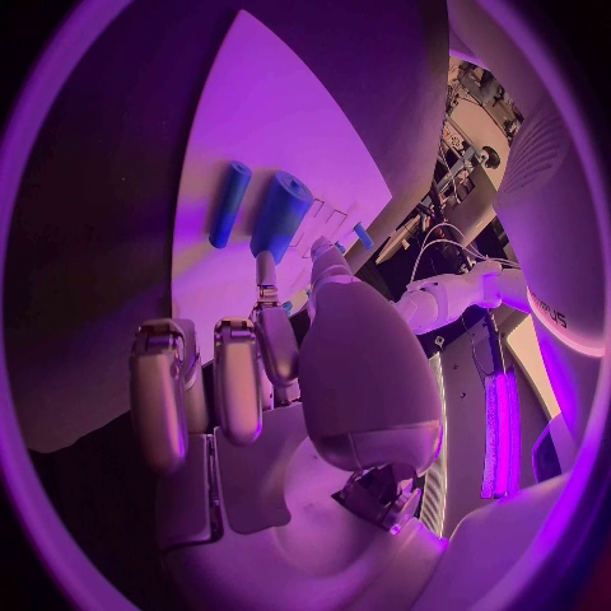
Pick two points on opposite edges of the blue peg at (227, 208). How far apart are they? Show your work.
Actual size ≈ 4.8 cm
Edge pixels: (214, 245), (243, 164)
Size in the image = √((243 - 214)² + (245 - 164)²) = 86 px
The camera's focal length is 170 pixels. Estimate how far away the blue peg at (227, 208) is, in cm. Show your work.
Distance = focal length · actual size / size in the image = 170 · 4.8 / 86 = 9.5 cm
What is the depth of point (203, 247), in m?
0.119
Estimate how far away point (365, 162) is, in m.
0.168
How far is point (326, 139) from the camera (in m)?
0.114
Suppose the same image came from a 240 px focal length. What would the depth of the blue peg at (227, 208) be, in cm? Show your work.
Distance = focal length · actual size / size in the image = 240 · 4.8 / 86 = 13.4 cm
